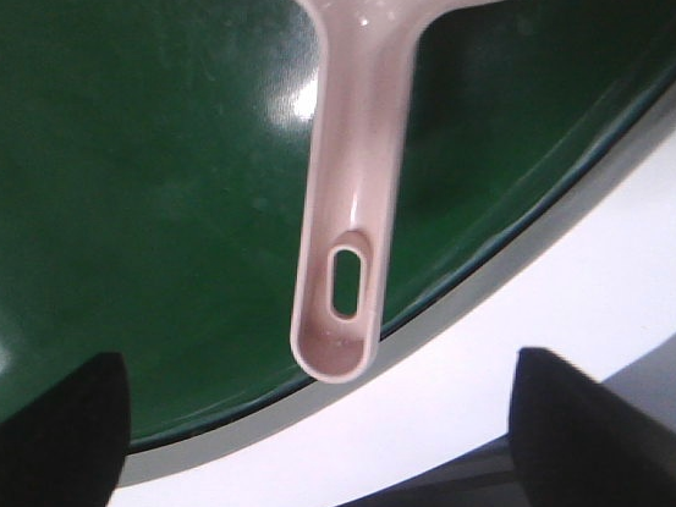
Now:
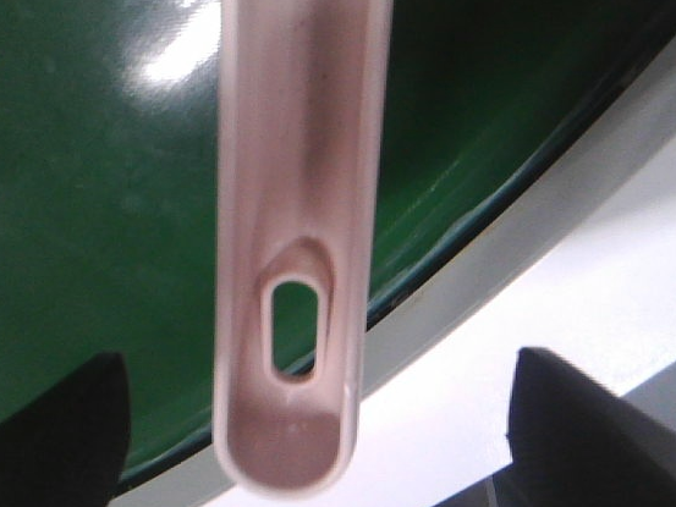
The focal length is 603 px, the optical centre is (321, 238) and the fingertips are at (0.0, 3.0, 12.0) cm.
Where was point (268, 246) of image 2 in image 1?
[334, 229]
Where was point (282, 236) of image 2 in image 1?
[344, 225]
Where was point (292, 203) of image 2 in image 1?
[350, 205]
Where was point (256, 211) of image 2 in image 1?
[328, 208]
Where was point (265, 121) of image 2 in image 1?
[339, 155]
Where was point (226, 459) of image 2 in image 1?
[296, 350]
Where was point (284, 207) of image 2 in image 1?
[345, 208]
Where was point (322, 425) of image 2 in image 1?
[356, 344]
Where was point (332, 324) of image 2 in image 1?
[369, 282]
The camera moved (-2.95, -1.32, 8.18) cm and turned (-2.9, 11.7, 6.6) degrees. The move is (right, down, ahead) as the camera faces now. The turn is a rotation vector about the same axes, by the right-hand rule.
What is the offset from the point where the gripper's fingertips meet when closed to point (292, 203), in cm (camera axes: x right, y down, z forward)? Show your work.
In image 1: (350, 205)
Lens distortion: small
Without the rotation = (350, 205) rotated by (2.9, -11.7, -6.6) degrees = (220, 178)
Parallax in x = 220 - 292 = -72 px
Pixels from centre = 220 - 321 = -101 px
Depth = (focal length · move right - pixels from centre · move ahead) / parallax = (603 · (-2.95) - (-101) · 8.18) / (-72) = (-1778.85 - (-826.18)) / (-72) = -952.67 / (-72) = 13.2 cm
Right of the camera = (x - centre x) · depth / focal length = (292 - 321) · 13.2 / 603 = -0.6 cm
Down from the camera = (y - centre y) · depth / focal length = (203 - 238) · 13.2 / 603 = -0.8 cm
From the fingertips = (right, down, depth) - fingertips = (-0.6, -0.8, 13.2) - (0.0, 3.0, 12.0) = (-0.6, -3.8, 1.2) cm
If I closed now, would that point be between the fingertips? no
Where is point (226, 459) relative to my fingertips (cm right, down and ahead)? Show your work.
In image 1: (296, 350)
Lens distortion: small
Without the rotation = (296, 350) rotated by (2.9, -11.7, -6.6) degrees = (183, 331)
Parallax in y = 331 - 459 = -128 px
Pixels from centre = 331 - 238 = 93 px
Depth = (focal length · move down - pixels from centre · move ahead) / parallax = (603 · (-1.32) - 93 · 8.18) / (-128) = (-795.96 - 760.74) / (-128) = -1556.7 / (-128) = 12.2 cm
Right of the camera = (x - centre x) · depth / focal length = (226 - 321) · 12.2 / 603 = -1.9 cm
Down from the camera = (y - centre y) · depth / focal length = (459 - 238) · 12.2 / 603 = 4.5 cm
From the fingertips = (right, down, depth) - fingertips = (-1.9, 4.5, 12.2) - (0.0, 3.0, 12.0) = (-1.9, 1.5, 0.2) cm
If I closed now, would that point be between the fingertips? maybe
